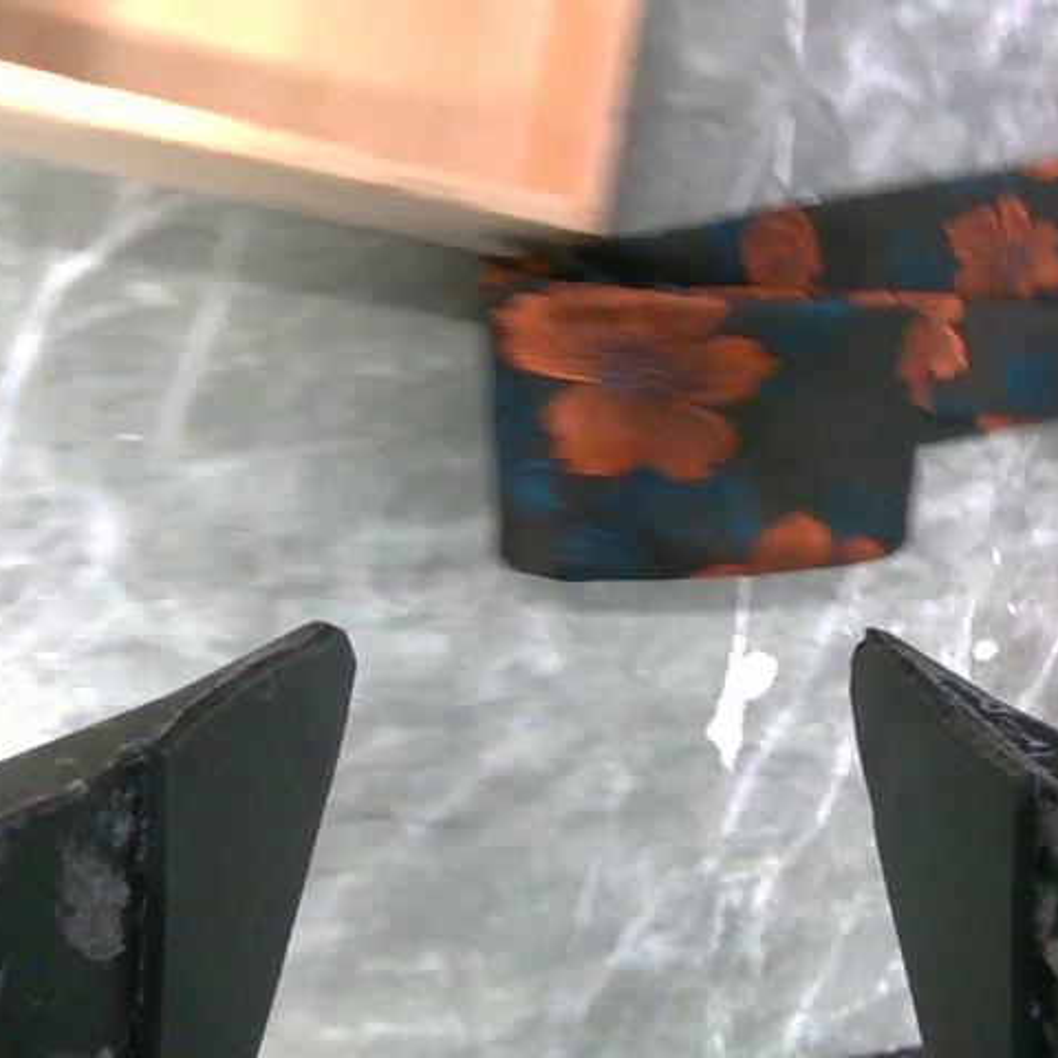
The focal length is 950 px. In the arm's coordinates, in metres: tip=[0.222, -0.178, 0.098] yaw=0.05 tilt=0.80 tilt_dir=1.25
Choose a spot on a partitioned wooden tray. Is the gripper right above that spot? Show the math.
Partitioned wooden tray: pixel (400, 115)
Where the gripper would land: (511, 574)
Gap right in the picture ≈ -0.018 m
Gap up in the picture ≈ 0.097 m
Picture right, in the arm's axes = (cos(yaw), sin(yaw)) = (cos(0.05), sin(0.05)) = (0.999, 0.050)
Picture up, in the arm's axes = (-sin(yaw), cos(yaw)) = (-0.050, 0.999)
Move = gap right · picture right + gap up · picture up = -0.018 · (0.999, 0.050) + 0.097 · (-0.050, 0.999) = (-0.023, 0.096) m
Target = tip + move = (0.222, -0.178) + (-0.023, 0.096) = (0.199, -0.082) m
Length of the move = √((-0.023)² + 0.096²) = 0.099 m
Lined up (within 0.02 m)? 0.099 ≥ 0.02, so no
